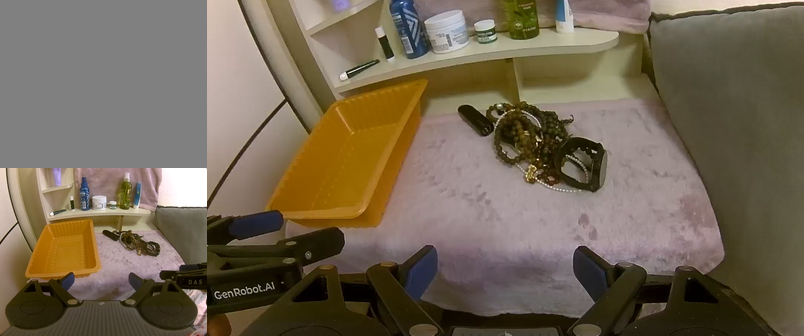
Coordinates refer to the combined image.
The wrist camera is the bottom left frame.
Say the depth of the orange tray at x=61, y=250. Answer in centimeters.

about 36.2 centimeters

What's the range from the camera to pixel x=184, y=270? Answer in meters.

about 0.185 meters

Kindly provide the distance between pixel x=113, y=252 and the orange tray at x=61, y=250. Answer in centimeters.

about 19.8 centimeters

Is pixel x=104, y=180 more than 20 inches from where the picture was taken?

nope

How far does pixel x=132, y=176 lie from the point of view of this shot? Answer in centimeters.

about 34.9 centimeters

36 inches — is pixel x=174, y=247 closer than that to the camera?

yep

